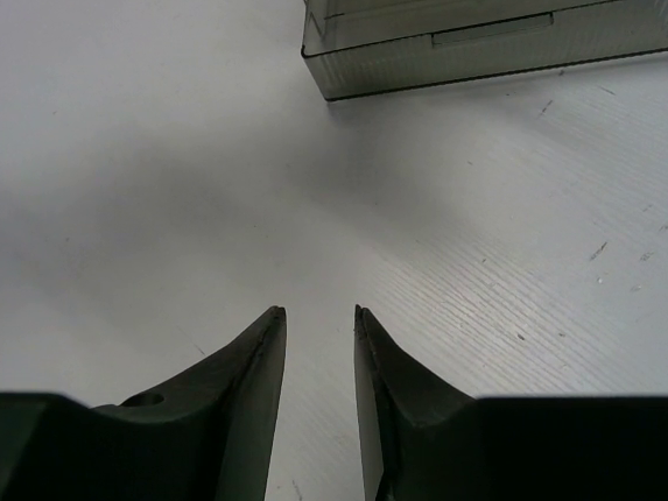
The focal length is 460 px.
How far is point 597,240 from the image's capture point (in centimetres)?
26.8

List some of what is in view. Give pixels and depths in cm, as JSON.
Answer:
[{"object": "drawer", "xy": [490, 28], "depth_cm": 27.8}]

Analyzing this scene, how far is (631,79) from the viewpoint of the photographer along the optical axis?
0.968ft

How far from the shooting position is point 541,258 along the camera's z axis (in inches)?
10.77

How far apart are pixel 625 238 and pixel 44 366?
1.367 feet

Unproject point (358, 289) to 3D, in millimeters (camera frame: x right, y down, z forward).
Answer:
(16, 26, 300)

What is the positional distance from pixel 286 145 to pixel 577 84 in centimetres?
20.8

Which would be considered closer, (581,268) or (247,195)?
(581,268)

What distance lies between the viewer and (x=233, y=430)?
0.266 feet

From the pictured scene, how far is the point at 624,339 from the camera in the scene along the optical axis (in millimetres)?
247

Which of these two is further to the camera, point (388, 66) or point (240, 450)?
point (388, 66)

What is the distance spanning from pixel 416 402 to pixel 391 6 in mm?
362

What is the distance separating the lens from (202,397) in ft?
0.252

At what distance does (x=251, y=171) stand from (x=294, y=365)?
0.153 meters

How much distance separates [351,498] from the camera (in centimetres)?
25.8

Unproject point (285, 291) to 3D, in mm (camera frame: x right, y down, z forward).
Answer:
(-34, 29, 314)

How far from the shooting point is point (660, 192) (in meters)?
0.267

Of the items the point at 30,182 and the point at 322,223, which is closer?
the point at 322,223
